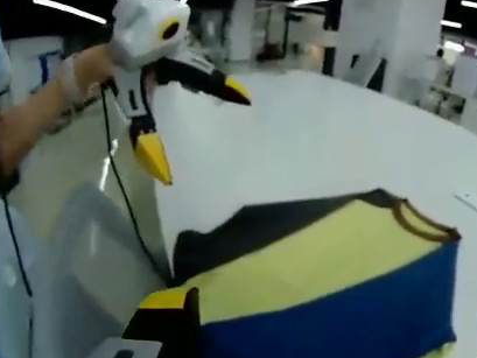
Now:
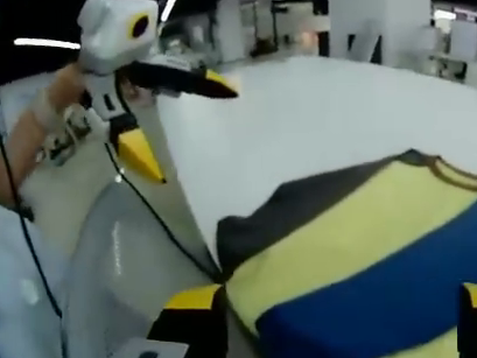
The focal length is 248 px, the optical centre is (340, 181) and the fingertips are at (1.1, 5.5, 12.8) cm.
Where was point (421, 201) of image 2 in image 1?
[374, 244]
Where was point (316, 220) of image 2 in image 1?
[268, 248]
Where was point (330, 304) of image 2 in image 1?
[262, 332]
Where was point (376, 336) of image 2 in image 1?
out of view
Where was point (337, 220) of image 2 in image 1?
[287, 251]
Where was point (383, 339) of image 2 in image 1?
out of view
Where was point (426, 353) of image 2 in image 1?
out of view
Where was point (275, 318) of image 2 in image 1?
[210, 335]
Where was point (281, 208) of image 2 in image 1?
[239, 230]
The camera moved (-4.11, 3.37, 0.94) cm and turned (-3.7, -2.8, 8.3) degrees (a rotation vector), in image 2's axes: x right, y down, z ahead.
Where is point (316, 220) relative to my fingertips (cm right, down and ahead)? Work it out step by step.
Same point in image 1: (268, 248)
Lens distortion: too large to triangulate
Depth: about 32.2 cm
Right of the camera: about -3.2 cm
Down from the camera: about 5.2 cm
From the fingertips = (right, down, depth) - fingertips = (-3.2, 5.2, 32.2) - (1.1, 5.5, 12.8) = (-4.3, -0.3, 19.4) cm
Would closing now pinch that exact spot? no
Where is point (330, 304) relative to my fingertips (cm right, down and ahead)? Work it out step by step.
Same point in image 1: (262, 332)
Lens distortion: too large to triangulate
Depth: about 22.9 cm
Right of the camera: about -1.0 cm
Down from the camera: about 12.6 cm
From the fingertips = (right, down, depth) - fingertips = (-1.0, 12.6, 22.9) - (1.1, 5.5, 12.8) = (-2.1, 7.1, 10.1) cm
Would closing now pinch that exact spot? no
